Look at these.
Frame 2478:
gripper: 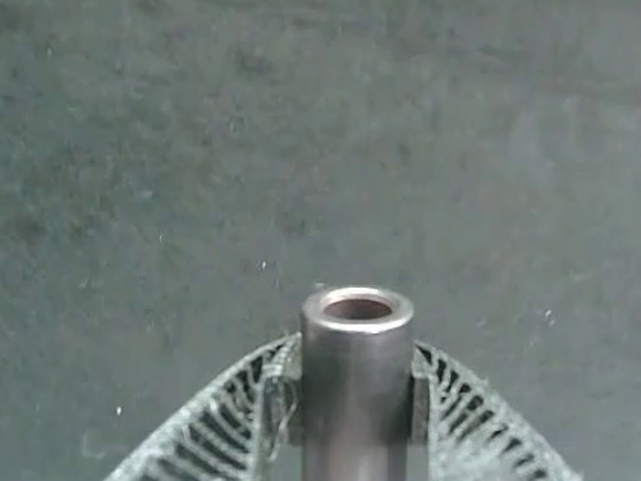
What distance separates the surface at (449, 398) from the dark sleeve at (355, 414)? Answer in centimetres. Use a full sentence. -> Going straight from the surface at (449, 398) to the dark sleeve at (355, 414) covers 1.7 cm.
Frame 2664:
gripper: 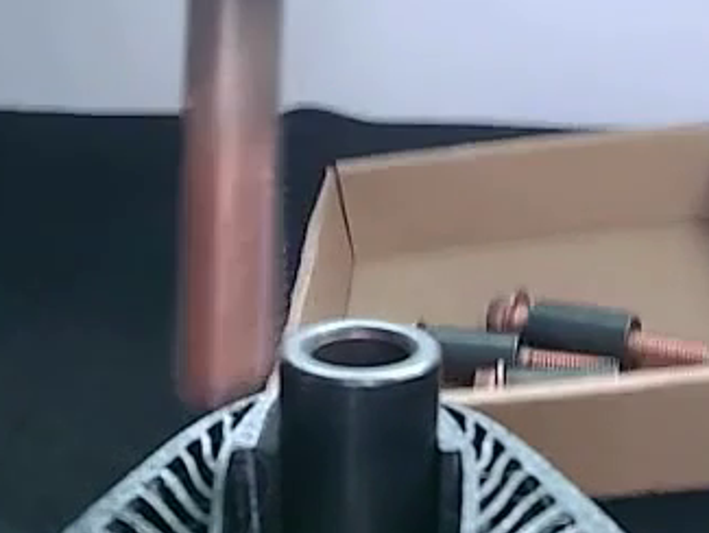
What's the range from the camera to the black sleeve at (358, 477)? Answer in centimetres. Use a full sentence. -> Measured from the camera, the black sleeve at (358, 477) is 11.3 cm away.
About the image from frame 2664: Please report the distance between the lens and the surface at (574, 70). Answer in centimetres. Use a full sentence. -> The range from the camera to the surface at (574, 70) is 47.3 cm.
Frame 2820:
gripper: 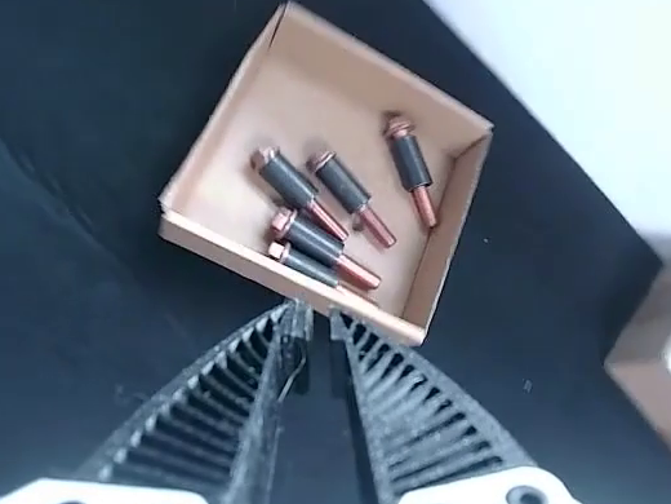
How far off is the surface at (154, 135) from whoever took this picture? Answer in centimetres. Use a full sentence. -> The surface at (154, 135) is at a depth of 34.2 cm.
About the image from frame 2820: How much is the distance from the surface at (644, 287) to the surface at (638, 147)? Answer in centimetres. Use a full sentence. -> The straight-line distance between the surface at (644, 287) and the surface at (638, 147) is 10.7 cm.
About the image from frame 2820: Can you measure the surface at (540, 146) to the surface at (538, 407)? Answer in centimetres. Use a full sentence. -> Measured in 3D, the distance from the surface at (540, 146) to the surface at (538, 407) is 19.4 cm.
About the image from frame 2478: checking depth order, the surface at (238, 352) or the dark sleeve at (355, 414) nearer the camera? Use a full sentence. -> Between the surface at (238, 352) and the dark sleeve at (355, 414), the one that comes first in depth is the dark sleeve at (355, 414).
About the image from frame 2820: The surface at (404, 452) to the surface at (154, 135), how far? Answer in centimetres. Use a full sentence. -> The distance of the surface at (404, 452) from the surface at (154, 135) is about 29.6 cm.
